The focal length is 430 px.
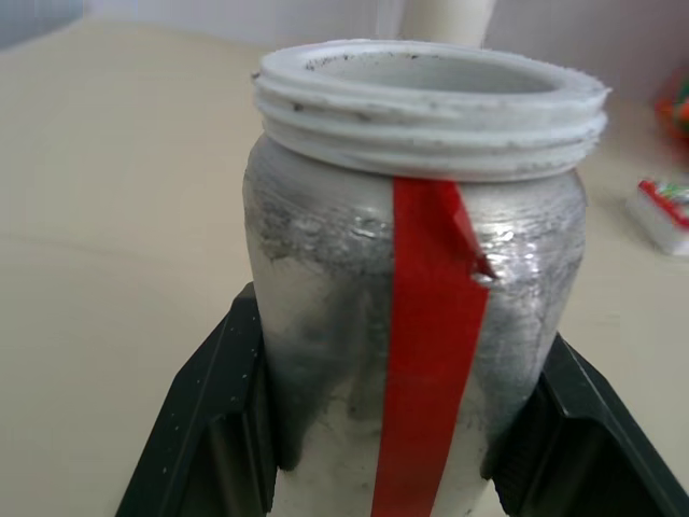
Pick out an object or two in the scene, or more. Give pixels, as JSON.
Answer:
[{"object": "small silvery cylindrical jar", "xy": [416, 280]}]

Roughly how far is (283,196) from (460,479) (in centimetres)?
5.1

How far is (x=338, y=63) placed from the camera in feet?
0.23

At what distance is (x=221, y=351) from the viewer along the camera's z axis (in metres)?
0.07

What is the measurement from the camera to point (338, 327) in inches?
2.15

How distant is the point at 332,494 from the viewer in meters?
0.07

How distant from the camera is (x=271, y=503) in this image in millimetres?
71

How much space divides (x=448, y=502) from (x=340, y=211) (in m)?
0.05

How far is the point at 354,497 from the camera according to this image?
6.7 cm

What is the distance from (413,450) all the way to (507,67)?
0.06m

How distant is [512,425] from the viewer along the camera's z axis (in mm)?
64

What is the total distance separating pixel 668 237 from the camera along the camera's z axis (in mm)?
290

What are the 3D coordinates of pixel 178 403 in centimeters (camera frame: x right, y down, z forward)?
(-2.3, 2.0, 5.9)

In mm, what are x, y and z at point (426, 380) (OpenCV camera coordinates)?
(11, 16, 55)

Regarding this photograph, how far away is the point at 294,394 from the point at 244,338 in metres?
0.01
